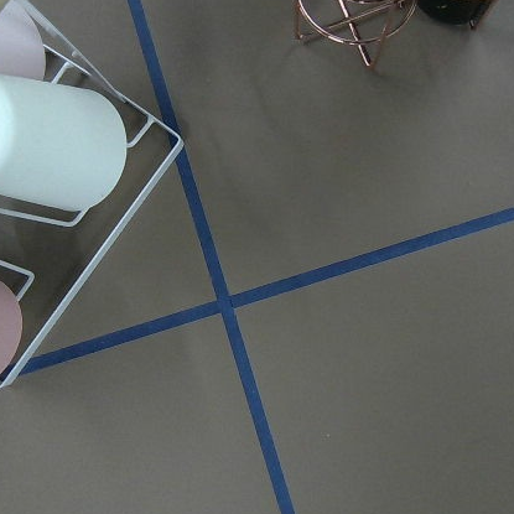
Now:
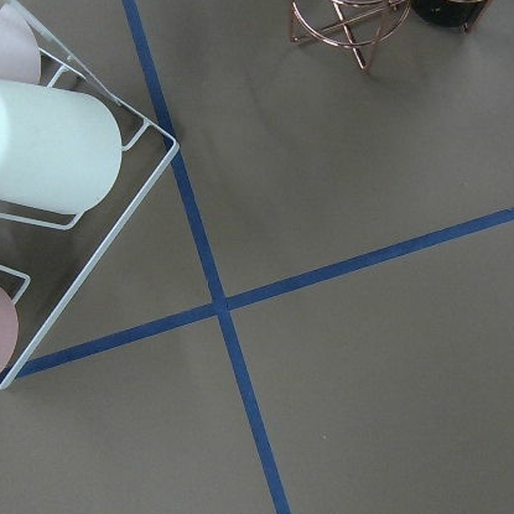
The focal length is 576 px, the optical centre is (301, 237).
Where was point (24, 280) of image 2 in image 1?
[27, 277]
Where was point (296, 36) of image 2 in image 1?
[301, 33]
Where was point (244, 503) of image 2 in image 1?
[247, 501]
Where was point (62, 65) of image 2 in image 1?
[66, 61]
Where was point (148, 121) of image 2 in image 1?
[152, 118]
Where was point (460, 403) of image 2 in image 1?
[464, 402]
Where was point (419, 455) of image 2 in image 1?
[423, 454]
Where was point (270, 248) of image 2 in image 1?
[274, 246]
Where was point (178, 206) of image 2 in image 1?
[183, 203]
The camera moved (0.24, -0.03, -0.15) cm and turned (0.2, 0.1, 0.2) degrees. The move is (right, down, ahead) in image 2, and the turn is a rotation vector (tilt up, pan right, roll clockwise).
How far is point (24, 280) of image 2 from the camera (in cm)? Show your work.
Same point in image 1: (27, 277)
Lens distortion: small
Without the rotation = (27, 277) rotated by (-0.2, -0.1, -0.2) degrees = (26, 280)
Disparity in x = 26 - 24 = 2 px, too small to triangulate
Depth ~ 43.3 cm
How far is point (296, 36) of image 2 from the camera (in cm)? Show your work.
Same point in image 1: (301, 33)
Lens distortion: small
Without the rotation = (301, 33) rotated by (-0.2, -0.1, -0.2) degrees = (299, 35)
Disparity in x = 299 - 296 = 3 px, too small to triangulate
Depth ~ 45.4 cm
